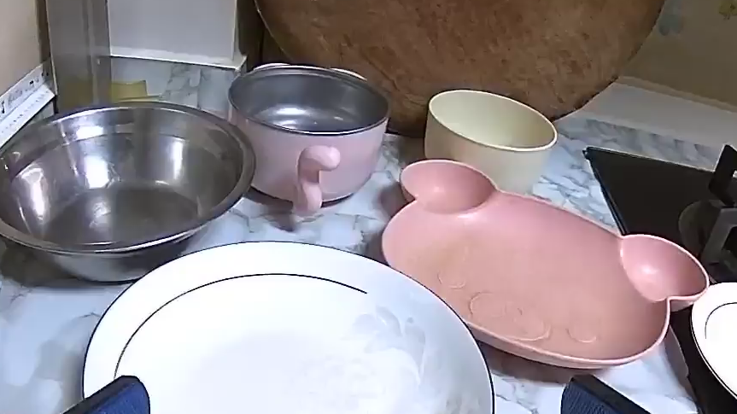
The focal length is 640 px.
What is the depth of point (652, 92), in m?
0.701
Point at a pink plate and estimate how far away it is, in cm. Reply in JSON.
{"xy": [541, 281], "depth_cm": 44.2}
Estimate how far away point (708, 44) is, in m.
0.664
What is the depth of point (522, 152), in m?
0.500
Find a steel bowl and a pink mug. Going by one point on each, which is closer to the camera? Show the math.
Steel bowl: at (109, 193), depth: about 45.5 cm
Pink mug: at (332, 115), depth: about 53.0 cm
Depths: 45.5 < 53.0
Closer to the camera: steel bowl
